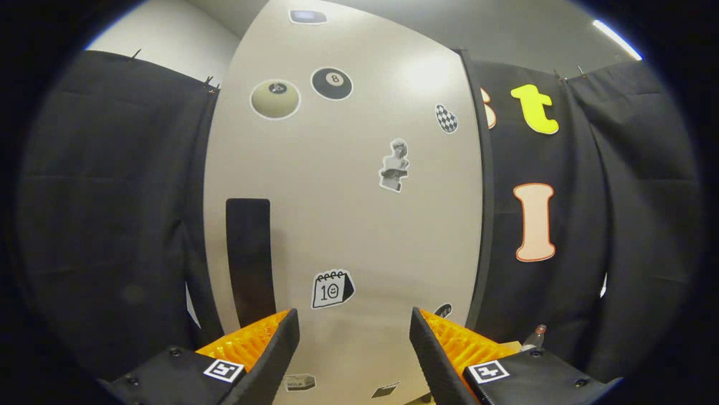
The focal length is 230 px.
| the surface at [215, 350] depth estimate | 78 mm |
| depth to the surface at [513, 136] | 668 mm |
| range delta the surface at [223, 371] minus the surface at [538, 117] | -589 mm |
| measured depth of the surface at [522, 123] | 663 mm |
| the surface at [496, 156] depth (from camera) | 677 mm |
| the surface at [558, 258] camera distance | 579 mm |
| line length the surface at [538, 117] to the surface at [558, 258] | 604 mm |
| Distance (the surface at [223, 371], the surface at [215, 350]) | 28 mm |
